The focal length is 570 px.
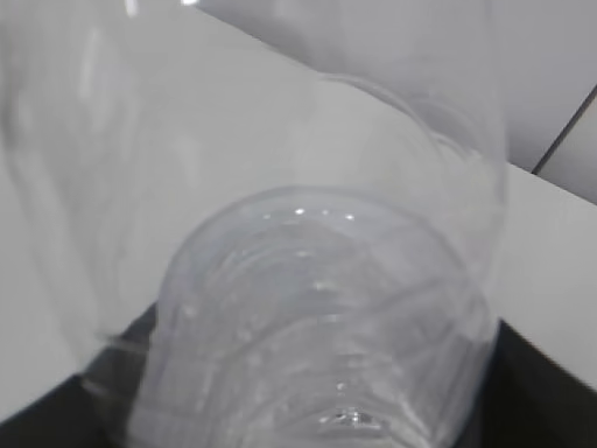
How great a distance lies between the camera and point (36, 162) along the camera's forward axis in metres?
0.32

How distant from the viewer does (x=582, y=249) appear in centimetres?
32.5

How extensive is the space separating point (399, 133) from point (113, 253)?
180 millimetres

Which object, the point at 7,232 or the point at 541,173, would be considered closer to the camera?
the point at 7,232

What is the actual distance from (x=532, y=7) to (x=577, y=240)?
0.14m

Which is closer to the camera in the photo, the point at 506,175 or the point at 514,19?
the point at 514,19

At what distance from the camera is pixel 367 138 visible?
1.137 feet

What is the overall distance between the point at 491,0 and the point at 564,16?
0.122 feet

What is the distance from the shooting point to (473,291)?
0.30 meters

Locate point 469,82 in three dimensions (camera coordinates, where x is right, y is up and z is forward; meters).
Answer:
(0.101, 0.084, 0.332)

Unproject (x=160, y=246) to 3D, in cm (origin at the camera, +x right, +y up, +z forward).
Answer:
(-7.1, -1.2, 29.9)

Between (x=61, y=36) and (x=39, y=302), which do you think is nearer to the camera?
(x=39, y=302)

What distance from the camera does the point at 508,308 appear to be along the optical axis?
0.30 metres

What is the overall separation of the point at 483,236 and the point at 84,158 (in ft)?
0.75

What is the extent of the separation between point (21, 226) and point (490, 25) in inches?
10.53

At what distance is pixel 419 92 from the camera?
0.35 meters

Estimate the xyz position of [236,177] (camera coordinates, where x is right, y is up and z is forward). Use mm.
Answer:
(-35, 26, 324)

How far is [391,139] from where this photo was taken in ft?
1.14

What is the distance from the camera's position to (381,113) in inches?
14.15

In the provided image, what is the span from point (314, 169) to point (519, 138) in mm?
130

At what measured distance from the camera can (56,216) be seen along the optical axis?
30.6cm
